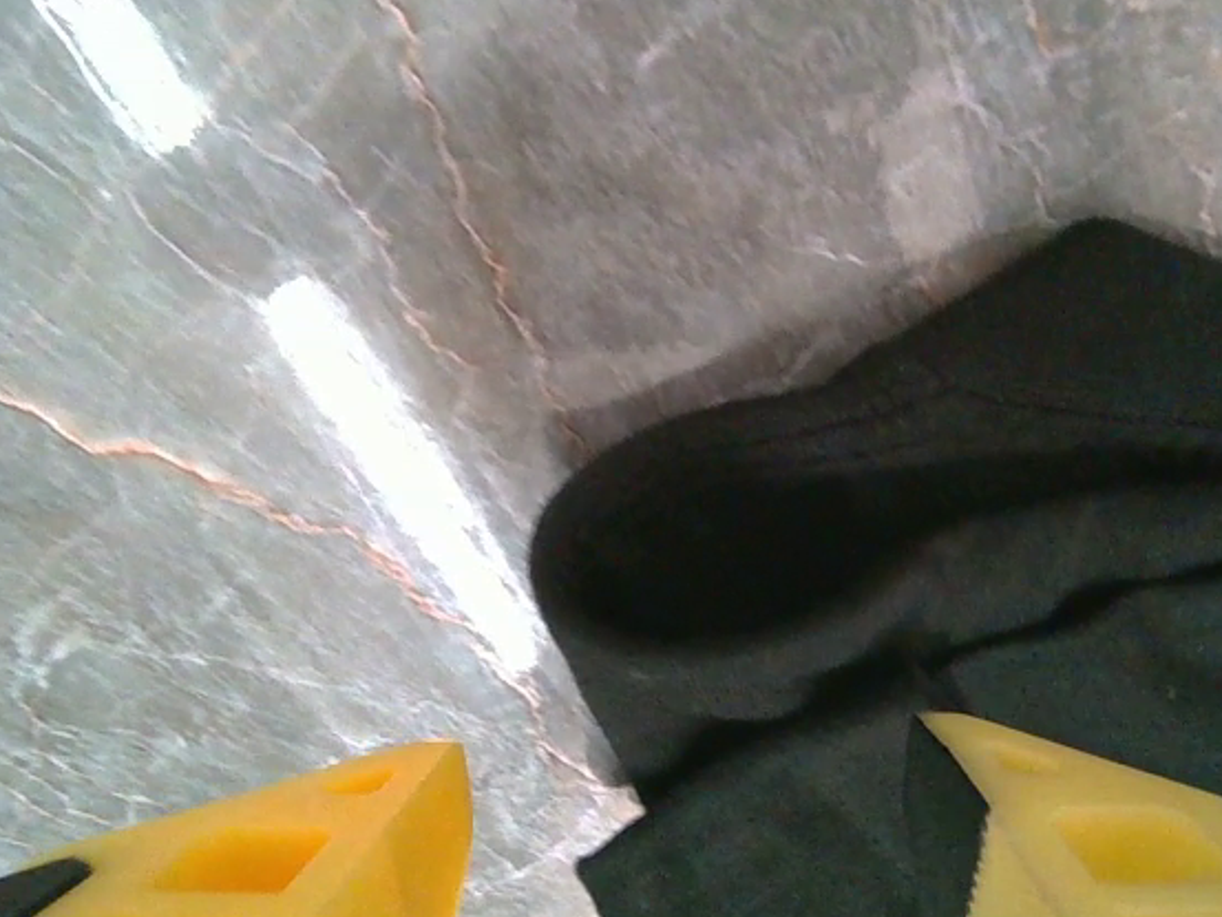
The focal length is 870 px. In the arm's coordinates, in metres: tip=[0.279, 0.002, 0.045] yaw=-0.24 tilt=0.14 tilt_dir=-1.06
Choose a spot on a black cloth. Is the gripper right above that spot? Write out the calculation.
Black cloth: at (1079, 513)
Where the gripper would land: (665, 579)
Error right in the image ≈ 0.056 m
Error up in the image ≈ 0.007 m
Image right, in the arm's axes = (cos(yaw), sin(yaw)) = (cos(-0.24), sin(-0.24)) = (0.971, -0.238)
Image up, in the arm's axes = (-sin(yaw), cos(yaw)) = (0.238, 0.971)
Move = error right * image right + error up * image up = 0.056 * (0.971, -0.238) + 0.007 * (0.238, 0.971) = (0.056, -0.007) m
Target = tip + move = (0.279, 0.002) + (0.056, -0.007) = (0.335, -0.005) m
Distance to move = sqrt(0.056^2 + (-0.007)^2) = 0.056 m
Lined up (within 0.02 m)? 0.056 >= 0.02, so no
